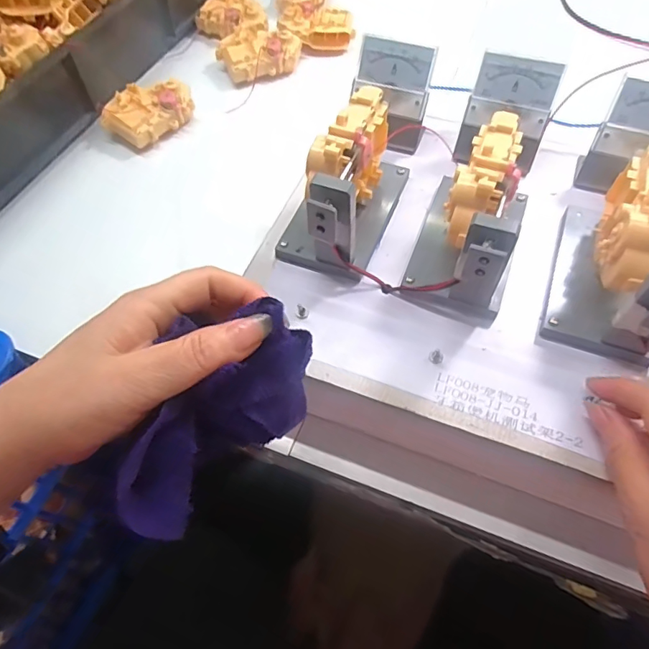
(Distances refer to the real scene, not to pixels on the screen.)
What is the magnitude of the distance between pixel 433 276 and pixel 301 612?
0.449 metres

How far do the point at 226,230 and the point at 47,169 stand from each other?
222 millimetres

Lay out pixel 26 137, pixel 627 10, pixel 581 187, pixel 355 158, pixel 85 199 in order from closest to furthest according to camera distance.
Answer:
pixel 355 158
pixel 581 187
pixel 26 137
pixel 85 199
pixel 627 10

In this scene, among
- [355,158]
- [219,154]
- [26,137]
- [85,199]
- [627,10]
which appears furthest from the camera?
[627,10]

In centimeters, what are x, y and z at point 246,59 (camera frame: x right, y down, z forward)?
(-9.4, -31.9, 57.8)

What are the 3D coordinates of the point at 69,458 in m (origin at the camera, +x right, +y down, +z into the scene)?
(-0.111, 0.058, 0.210)

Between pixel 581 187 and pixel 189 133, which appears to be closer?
pixel 581 187

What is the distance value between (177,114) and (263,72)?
0.401ft

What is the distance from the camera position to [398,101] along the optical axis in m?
0.401

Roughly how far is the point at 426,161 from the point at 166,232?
1.171 feet

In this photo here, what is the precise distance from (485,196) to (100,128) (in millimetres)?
463

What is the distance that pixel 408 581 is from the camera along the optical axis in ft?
2.768

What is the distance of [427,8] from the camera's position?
26.86 inches

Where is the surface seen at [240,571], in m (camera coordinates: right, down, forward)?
(-0.088, 0.261, 0.508)

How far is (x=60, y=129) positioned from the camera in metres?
0.513

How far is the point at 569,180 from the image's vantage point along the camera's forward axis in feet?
1.308

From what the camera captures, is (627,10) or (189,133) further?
(627,10)

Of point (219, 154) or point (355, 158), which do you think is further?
point (219, 154)

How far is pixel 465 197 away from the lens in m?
0.295

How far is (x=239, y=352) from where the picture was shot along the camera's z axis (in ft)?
0.735

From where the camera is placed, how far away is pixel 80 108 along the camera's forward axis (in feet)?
1.725

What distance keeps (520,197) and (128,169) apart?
0.420 m

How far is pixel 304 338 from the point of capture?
24.9 centimetres
